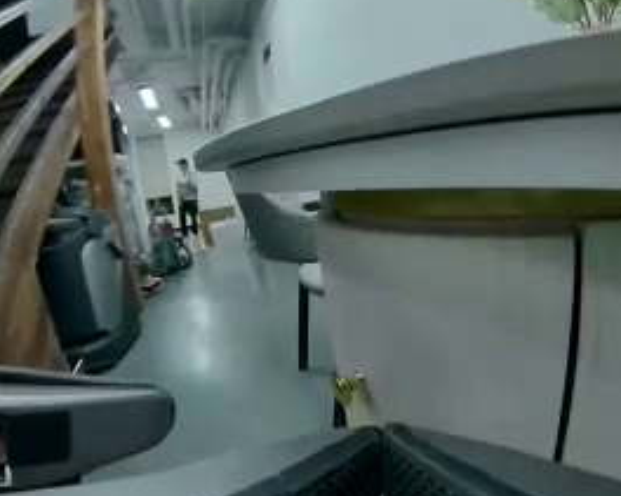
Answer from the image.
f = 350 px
pixel (149, 283) minus pixel (450, 313) depth	9.0 ft
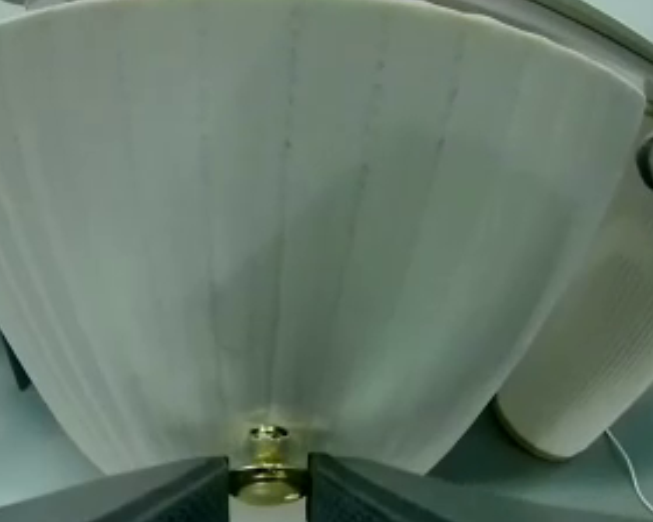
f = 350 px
pixel (535, 3) minus pixel (376, 513) depth	0.4 ft
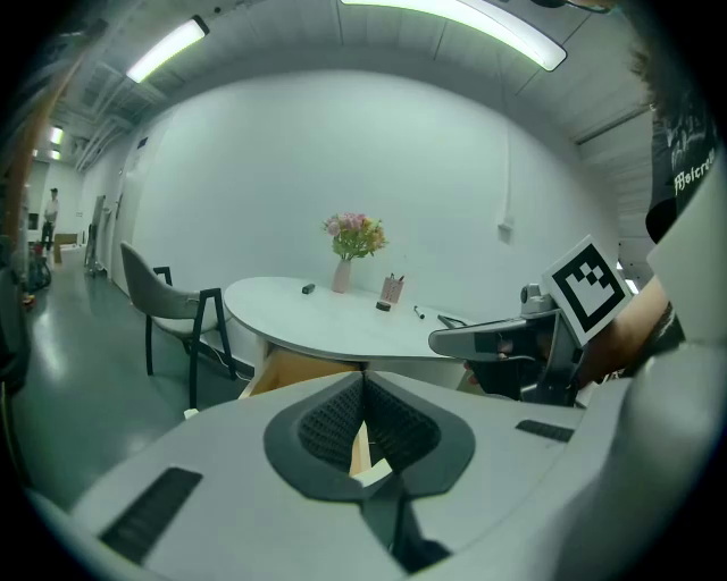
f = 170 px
pixel (269, 348) minus pixel (352, 346) depth	0.4 ft
